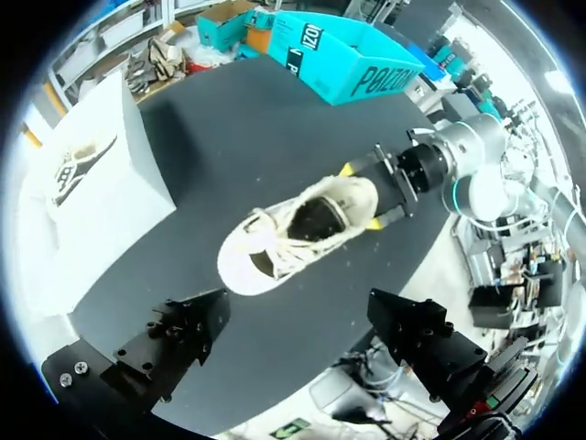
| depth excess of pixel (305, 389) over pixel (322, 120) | 44.7 centimetres. |
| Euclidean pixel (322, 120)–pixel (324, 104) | 6.1 centimetres. |
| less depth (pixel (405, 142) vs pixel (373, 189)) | Pixel (373, 189). |
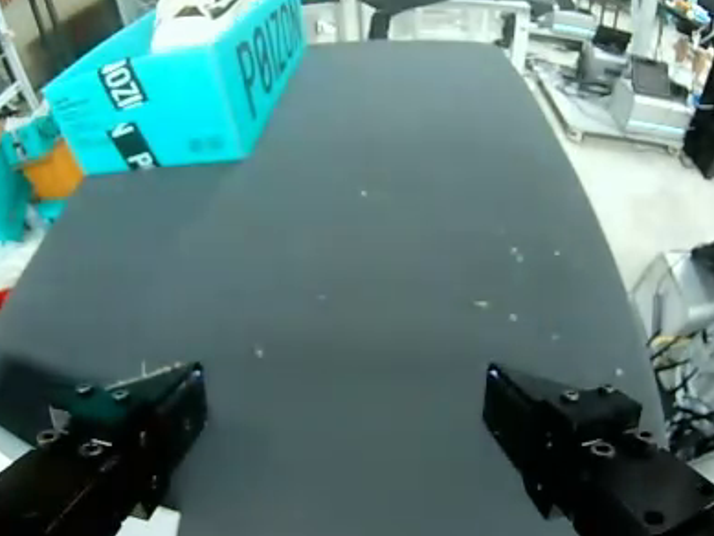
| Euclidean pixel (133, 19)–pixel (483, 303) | 433.9 centimetres. |
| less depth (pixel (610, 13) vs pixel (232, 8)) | Pixel (232, 8). |
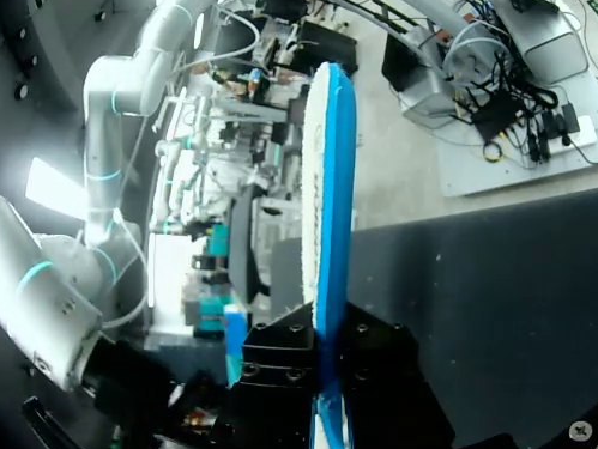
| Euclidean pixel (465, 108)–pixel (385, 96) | 87.3 centimetres. |
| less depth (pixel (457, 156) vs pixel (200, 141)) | Pixel (457, 156). |
